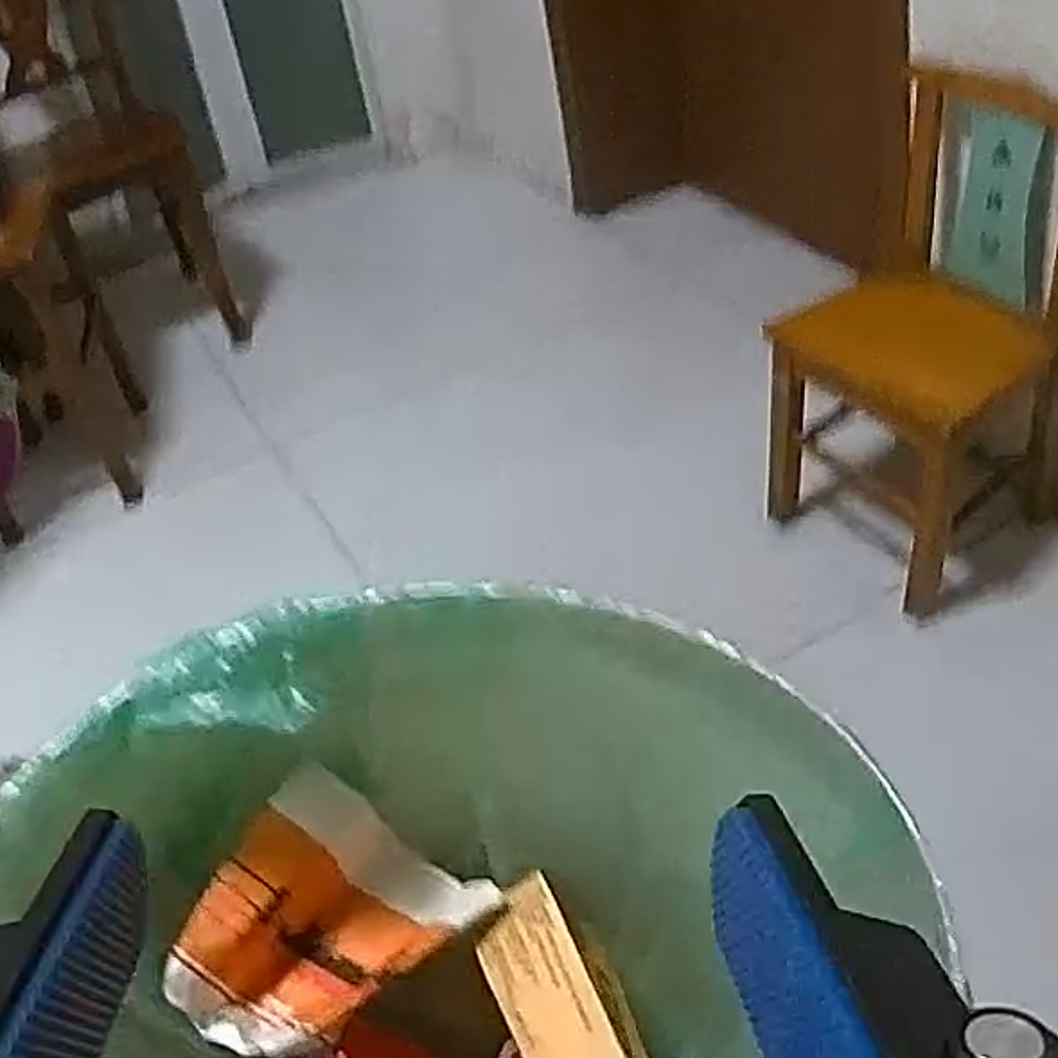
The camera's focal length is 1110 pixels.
Since the bin seen at (x=139, y=714) won't move, the orange paper bag seen at (x=327, y=902) must go to the left in the image to meet it.
The way the orange paper bag seen at (x=327, y=902) must go, vertically in the frame, to land at the bin seen at (x=139, y=714) is up.
